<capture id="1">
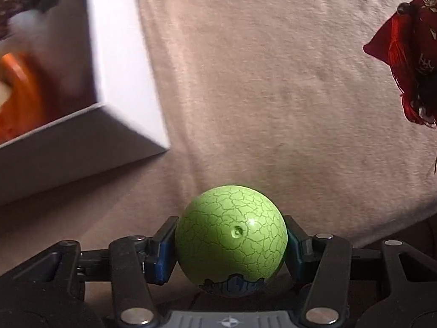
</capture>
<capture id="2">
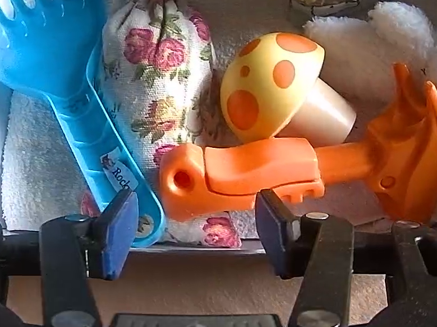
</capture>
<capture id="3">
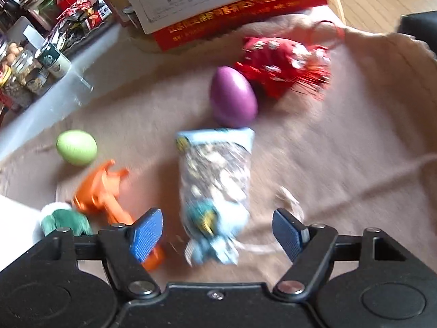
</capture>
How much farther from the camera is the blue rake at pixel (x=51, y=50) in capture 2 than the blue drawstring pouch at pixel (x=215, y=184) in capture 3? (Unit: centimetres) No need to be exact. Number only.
5

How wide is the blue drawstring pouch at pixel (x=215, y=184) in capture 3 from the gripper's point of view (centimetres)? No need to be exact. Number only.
6

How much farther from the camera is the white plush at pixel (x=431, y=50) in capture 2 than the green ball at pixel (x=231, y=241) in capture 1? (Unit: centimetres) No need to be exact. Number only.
8

